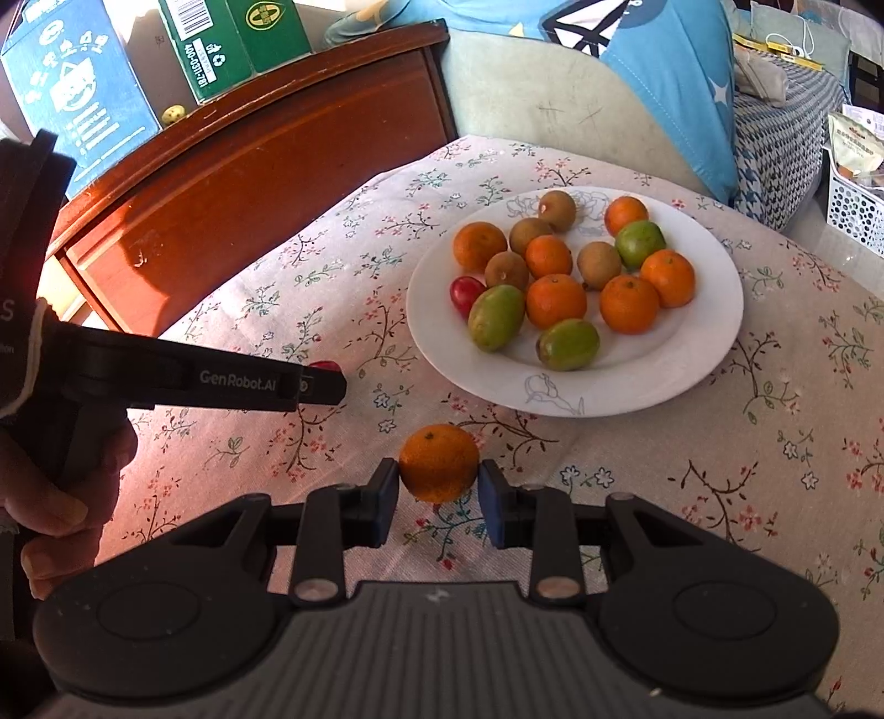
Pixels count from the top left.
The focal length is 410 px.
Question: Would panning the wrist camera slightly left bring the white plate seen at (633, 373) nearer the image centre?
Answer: no

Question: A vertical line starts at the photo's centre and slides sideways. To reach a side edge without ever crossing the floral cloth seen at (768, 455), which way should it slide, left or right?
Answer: left

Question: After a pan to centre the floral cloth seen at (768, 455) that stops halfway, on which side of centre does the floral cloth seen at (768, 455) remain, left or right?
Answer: right

